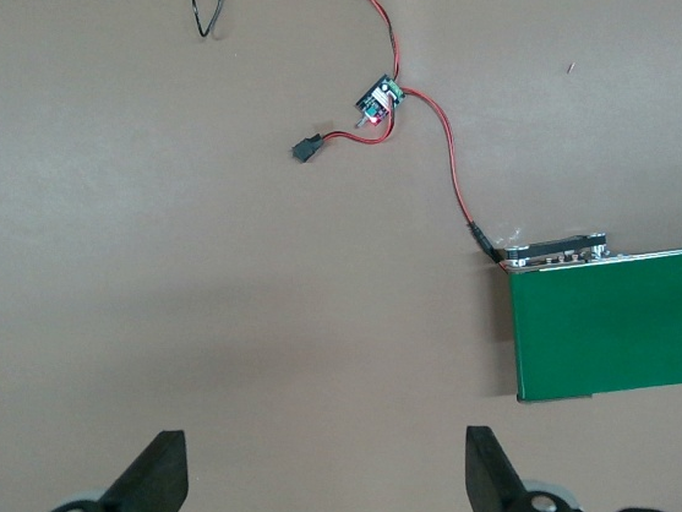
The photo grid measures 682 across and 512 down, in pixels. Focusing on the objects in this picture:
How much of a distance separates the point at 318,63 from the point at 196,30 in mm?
149

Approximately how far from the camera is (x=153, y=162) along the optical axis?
58.7 cm

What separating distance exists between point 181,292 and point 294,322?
14.7 centimetres

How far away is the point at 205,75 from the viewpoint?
1.868 ft

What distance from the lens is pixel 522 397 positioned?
52.9 centimetres

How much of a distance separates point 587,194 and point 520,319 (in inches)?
7.07

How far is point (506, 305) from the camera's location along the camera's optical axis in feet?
1.913

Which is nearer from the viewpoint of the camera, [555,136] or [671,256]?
[671,256]

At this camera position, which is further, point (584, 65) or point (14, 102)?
point (14, 102)

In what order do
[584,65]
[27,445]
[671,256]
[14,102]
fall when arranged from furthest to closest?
[27,445] > [14,102] > [584,65] > [671,256]

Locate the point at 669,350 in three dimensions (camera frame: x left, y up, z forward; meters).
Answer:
(-0.363, -0.105, 0.506)

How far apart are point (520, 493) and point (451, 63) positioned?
52.9cm

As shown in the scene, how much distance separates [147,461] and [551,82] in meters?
0.575

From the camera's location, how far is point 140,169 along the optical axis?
23.19 inches

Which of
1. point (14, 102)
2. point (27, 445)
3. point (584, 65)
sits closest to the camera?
point (584, 65)

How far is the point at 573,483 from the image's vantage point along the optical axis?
1.992 feet

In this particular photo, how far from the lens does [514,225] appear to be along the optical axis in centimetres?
57.0

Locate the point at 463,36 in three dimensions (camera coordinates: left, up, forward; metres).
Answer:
(-0.142, 0.255, 0.545)

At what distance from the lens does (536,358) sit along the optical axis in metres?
0.520

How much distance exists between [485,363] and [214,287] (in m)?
0.355

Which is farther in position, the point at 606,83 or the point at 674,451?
the point at 674,451

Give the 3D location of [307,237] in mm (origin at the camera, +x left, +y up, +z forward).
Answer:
(40, 23, 587)

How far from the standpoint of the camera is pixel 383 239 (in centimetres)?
58.2
